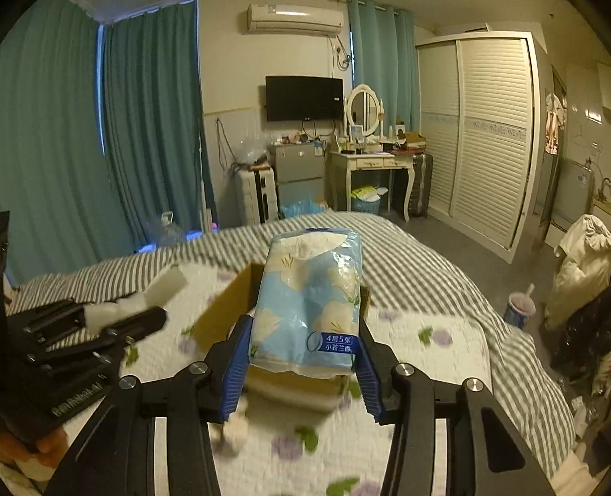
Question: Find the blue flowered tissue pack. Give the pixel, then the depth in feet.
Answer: (308, 305), 0.4 ft

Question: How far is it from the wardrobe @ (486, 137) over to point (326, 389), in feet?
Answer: approx. 7.8 ft

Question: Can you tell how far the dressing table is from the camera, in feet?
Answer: approx. 6.6 ft

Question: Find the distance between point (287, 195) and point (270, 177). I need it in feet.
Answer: approx. 0.7 ft

